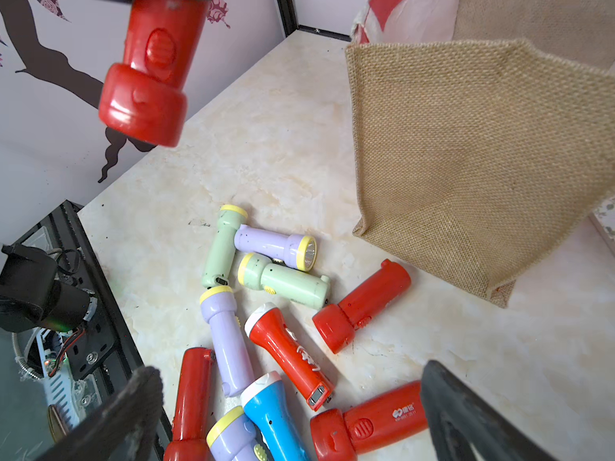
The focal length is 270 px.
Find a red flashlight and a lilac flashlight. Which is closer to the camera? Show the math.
Red flashlight: pixel (339, 319), depth ≈ 29.7 cm
Lilac flashlight: pixel (294, 250), depth ≈ 35.1 cm
Comparison: 29.7 < 35.1
Closer to the camera: red flashlight
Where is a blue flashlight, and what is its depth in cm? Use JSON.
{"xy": [262, 398], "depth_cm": 27.4}
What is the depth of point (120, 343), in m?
0.40
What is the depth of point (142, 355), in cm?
38.2
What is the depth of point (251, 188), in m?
0.48
